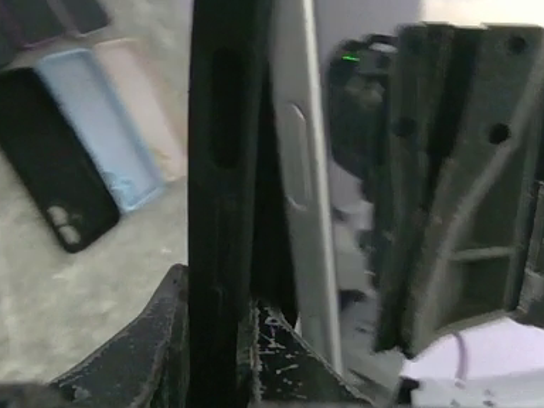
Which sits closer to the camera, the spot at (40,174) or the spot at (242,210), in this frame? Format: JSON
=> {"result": "spot at (242,210)"}
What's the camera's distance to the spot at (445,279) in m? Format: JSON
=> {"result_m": 0.187}
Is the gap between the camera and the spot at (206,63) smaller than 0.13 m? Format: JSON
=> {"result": true}
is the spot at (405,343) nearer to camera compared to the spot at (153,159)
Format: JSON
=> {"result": true}
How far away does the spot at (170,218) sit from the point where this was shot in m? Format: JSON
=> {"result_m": 0.603}
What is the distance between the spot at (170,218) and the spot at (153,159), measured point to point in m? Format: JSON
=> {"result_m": 0.062}
